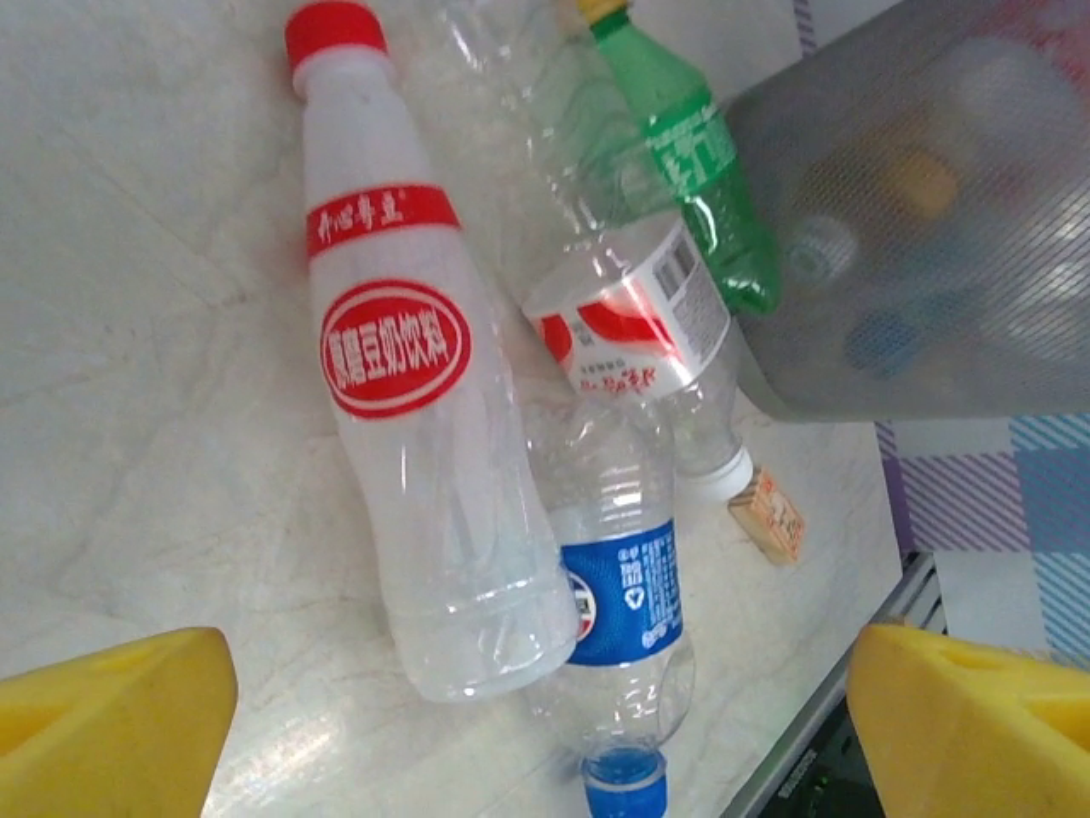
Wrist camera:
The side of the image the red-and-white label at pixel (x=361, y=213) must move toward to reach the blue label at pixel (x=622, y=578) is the right.
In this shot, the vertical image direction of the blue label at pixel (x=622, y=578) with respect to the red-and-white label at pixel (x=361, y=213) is down.
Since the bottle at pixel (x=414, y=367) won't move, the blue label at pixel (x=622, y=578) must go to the left in the image to meet it.
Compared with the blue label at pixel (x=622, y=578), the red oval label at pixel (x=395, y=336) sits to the left in the photo.
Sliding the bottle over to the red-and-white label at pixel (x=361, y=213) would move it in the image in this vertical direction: up.
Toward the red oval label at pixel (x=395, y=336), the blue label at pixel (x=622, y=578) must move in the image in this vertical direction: up.
